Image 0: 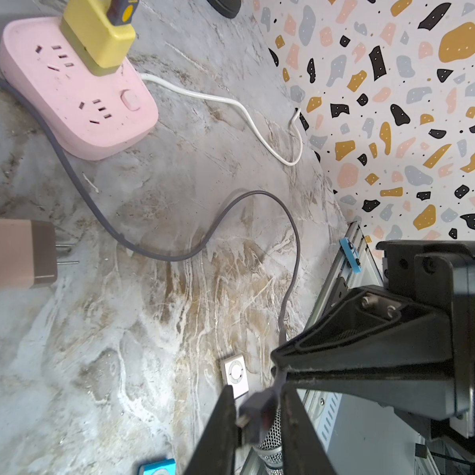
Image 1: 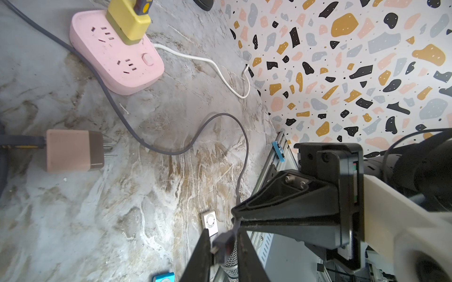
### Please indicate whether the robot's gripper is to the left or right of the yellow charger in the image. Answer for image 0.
right

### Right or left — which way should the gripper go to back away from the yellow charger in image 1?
right

